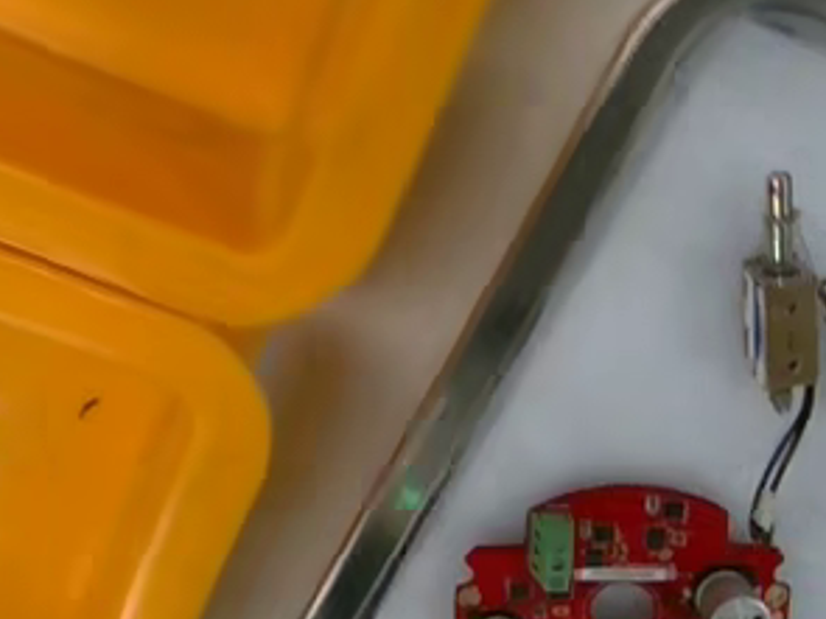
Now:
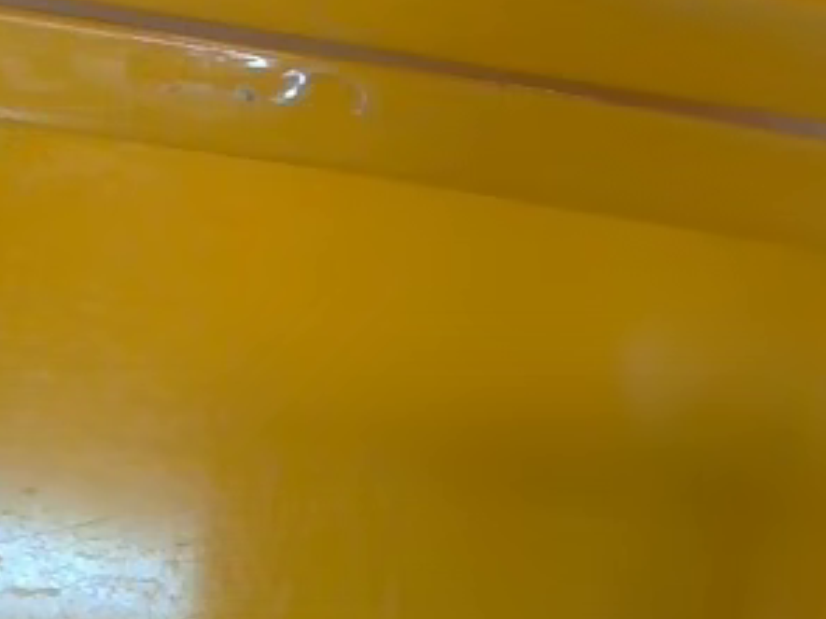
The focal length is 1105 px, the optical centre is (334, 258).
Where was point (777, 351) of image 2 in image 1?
out of view
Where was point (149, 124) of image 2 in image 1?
out of view
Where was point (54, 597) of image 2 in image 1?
out of view
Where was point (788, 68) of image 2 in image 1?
out of view
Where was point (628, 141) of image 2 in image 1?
out of view
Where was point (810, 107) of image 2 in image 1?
out of view
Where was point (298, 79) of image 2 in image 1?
out of view
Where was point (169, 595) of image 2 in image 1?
out of view
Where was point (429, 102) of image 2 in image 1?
out of view
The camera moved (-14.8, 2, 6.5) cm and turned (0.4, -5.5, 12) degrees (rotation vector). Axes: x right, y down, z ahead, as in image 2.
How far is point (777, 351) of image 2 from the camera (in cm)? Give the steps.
In image 1: out of view, so can't triangulate
Estimated depth ≈ 22.4 cm
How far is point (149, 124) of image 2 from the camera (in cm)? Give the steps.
In image 1: out of view, so can't triangulate
Estimated depth ≈ 14.3 cm
